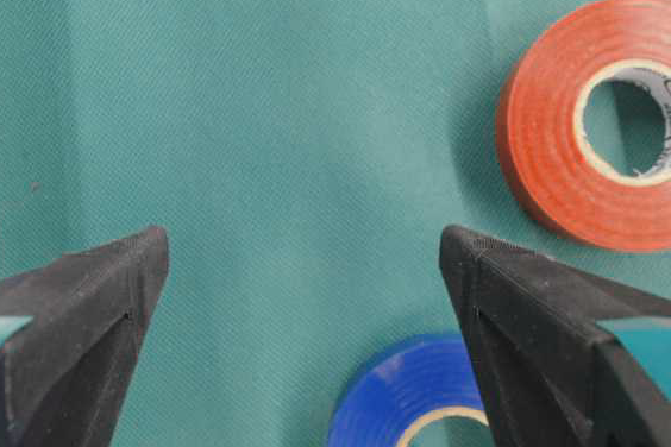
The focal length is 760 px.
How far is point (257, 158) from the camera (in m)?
0.24
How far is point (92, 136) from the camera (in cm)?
23.8
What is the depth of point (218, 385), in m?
0.23
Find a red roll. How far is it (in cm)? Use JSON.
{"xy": [553, 137], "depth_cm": 21.5}
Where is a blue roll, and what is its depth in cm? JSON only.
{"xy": [386, 410], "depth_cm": 21.3}
